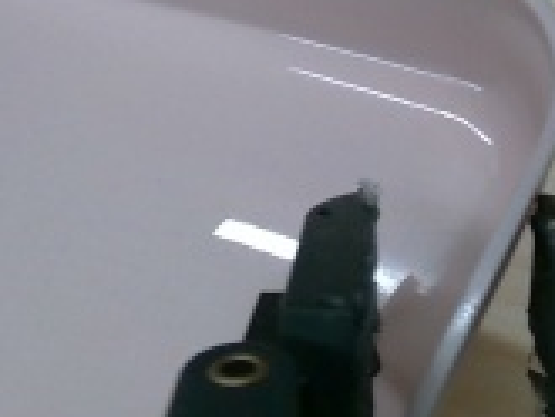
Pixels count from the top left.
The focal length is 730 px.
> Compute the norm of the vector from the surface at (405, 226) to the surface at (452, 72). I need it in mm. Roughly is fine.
About 40 mm.
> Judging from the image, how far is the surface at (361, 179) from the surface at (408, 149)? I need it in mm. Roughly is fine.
About 14 mm.
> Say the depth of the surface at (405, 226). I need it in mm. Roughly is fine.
About 166 mm.
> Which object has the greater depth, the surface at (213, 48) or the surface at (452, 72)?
The surface at (213, 48).
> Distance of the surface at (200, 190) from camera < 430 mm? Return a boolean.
True
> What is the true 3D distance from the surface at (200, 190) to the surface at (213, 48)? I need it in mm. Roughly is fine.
About 42 mm.
